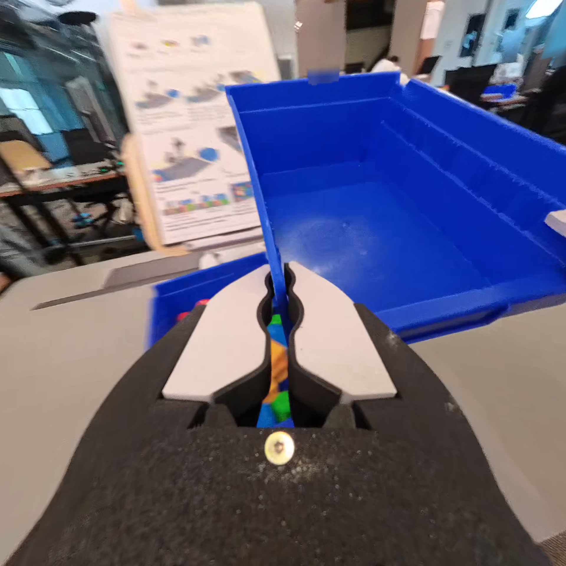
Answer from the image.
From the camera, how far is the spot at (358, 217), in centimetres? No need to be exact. Depth: 28 centimetres.
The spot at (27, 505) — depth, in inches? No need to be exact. Looks like 11 inches.
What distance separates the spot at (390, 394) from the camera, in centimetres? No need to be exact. Maybe 6 centimetres.
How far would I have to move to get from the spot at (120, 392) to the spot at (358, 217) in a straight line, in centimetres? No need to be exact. Around 27 centimetres.
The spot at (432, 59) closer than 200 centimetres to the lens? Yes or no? No.
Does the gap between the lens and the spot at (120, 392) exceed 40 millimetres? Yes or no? Yes.
